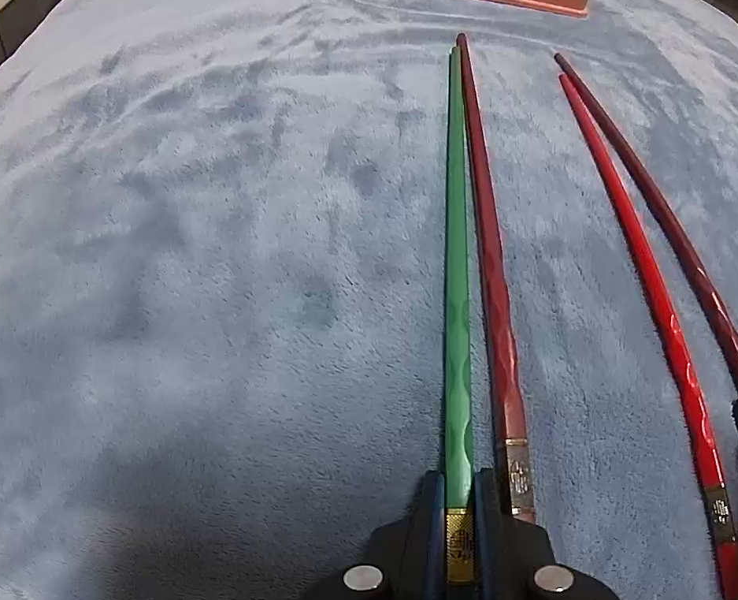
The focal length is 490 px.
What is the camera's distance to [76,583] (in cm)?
9.3

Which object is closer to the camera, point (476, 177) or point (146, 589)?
point (146, 589)

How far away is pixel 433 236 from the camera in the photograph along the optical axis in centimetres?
15.3

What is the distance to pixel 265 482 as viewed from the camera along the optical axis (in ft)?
0.366

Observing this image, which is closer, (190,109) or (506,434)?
(506,434)

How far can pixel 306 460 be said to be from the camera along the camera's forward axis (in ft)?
0.378

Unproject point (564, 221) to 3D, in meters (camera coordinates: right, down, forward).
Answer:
(0.069, -0.030, 0.164)

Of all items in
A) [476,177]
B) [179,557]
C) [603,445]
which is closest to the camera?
[179,557]

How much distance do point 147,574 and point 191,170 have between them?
124mm

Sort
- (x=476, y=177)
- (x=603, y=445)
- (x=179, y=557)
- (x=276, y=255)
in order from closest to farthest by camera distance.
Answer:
(x=179, y=557) → (x=603, y=445) → (x=276, y=255) → (x=476, y=177)

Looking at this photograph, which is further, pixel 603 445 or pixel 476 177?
pixel 476 177

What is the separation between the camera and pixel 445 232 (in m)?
0.155

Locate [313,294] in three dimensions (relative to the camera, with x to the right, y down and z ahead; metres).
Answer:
(-0.016, -0.002, 0.138)

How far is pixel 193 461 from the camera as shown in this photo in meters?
0.112

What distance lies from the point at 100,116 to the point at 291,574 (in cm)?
18.3

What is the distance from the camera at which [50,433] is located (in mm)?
111

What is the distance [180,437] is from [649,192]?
0.635 ft

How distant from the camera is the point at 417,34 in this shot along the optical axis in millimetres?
219

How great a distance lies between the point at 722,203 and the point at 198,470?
0.787 feet

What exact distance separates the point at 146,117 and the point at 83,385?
4.25 inches

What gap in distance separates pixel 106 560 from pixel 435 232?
0.445ft

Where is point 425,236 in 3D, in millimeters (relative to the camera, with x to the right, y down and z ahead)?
(18, -20, 153)

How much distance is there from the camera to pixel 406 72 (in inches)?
7.80
